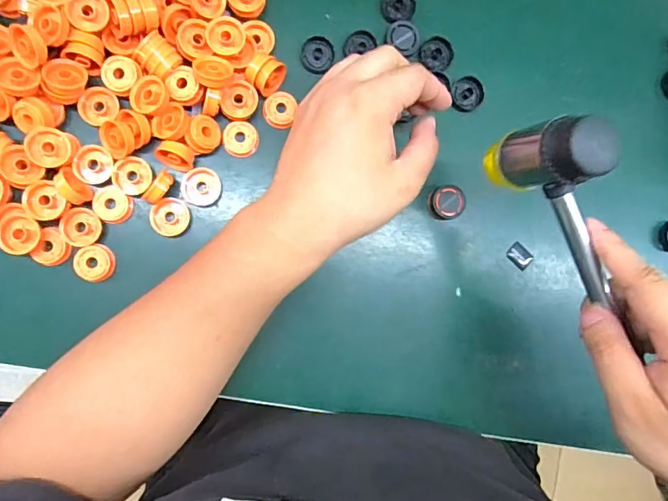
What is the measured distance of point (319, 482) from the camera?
0.951 feet

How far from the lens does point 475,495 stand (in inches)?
11.81

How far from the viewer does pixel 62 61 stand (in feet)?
1.034

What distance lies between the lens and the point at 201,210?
13.47 inches

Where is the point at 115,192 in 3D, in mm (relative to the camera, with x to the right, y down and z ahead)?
(-149, -39, 329)

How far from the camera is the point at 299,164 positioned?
0.889 ft

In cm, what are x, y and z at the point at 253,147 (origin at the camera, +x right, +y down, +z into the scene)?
(-5.8, -7.4, 34.6)

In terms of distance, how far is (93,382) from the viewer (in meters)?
0.273

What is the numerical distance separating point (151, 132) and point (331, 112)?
136 millimetres

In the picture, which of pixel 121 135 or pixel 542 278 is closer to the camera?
pixel 121 135

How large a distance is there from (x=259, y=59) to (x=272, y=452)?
0.867ft

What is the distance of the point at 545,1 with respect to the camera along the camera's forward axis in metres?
0.385

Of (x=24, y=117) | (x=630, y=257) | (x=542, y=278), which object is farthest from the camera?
(x=542, y=278)

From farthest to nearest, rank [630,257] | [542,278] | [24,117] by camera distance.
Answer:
[542,278] > [24,117] > [630,257]

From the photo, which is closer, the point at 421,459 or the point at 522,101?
the point at 421,459

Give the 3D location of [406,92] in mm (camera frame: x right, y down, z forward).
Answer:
(40, -88, 268)

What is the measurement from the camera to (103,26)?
0.321m

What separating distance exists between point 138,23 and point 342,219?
19.1 centimetres

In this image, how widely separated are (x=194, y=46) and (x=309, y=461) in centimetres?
28.5

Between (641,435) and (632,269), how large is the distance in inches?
3.31

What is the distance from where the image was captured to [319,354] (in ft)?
1.178

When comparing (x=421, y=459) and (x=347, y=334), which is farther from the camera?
(x=347, y=334)

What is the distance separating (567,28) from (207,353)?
370 mm
